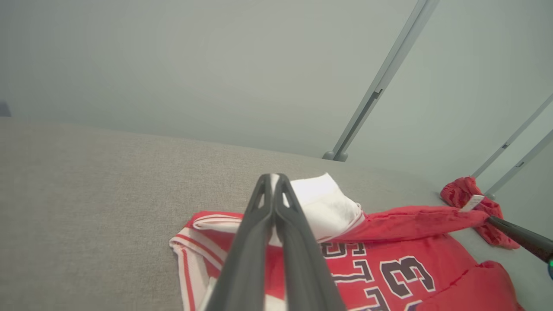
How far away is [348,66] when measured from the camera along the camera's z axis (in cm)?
62.6

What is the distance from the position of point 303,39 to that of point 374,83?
29.4 cm

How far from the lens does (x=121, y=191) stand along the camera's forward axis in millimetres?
211

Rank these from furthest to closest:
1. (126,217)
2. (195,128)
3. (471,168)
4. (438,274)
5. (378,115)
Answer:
(471,168) > (378,115) > (195,128) > (438,274) > (126,217)

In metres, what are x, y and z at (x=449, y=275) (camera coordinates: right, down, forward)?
(0.224, 0.141, 0.263)

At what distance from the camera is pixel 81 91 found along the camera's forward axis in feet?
1.587

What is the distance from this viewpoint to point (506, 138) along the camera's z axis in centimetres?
100.8

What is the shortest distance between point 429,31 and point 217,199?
31.10 inches

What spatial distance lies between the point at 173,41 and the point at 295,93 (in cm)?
33.7

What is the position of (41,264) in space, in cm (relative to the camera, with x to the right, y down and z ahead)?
(-16.5, 6.9, 13.9)

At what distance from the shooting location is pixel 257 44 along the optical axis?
0.525 m

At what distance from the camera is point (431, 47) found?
2.141 feet

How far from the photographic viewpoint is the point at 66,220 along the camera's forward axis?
0.169 metres

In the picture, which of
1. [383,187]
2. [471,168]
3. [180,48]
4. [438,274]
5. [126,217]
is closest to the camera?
[126,217]

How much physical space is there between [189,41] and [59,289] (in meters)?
0.514

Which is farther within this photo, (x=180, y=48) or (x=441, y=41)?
(x=441, y=41)

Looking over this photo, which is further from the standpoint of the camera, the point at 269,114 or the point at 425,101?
the point at 425,101

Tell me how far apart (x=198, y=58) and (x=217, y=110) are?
0.141 m

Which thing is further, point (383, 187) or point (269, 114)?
point (269, 114)

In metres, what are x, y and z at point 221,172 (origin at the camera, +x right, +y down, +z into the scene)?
(-0.074, 0.010, 0.288)

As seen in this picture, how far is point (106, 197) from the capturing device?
19.9 cm

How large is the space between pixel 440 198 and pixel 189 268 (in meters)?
0.563

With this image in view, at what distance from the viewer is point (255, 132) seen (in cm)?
67.8
